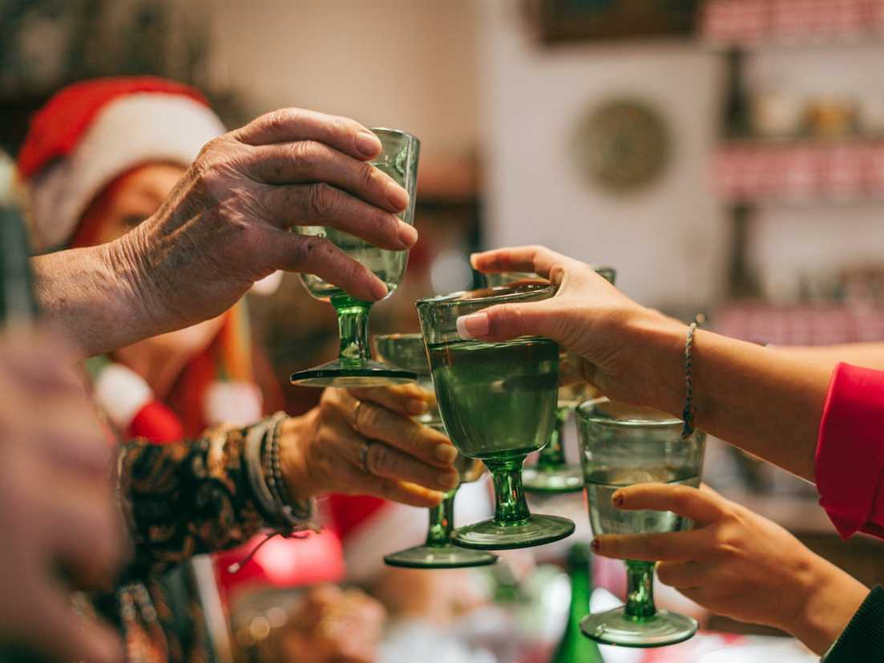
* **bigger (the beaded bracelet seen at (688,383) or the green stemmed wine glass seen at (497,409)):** the green stemmed wine glass
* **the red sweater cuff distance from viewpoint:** 898 millimetres
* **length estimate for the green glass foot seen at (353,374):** 75 millimetres
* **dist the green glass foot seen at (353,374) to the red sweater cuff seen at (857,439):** 308 millimetres
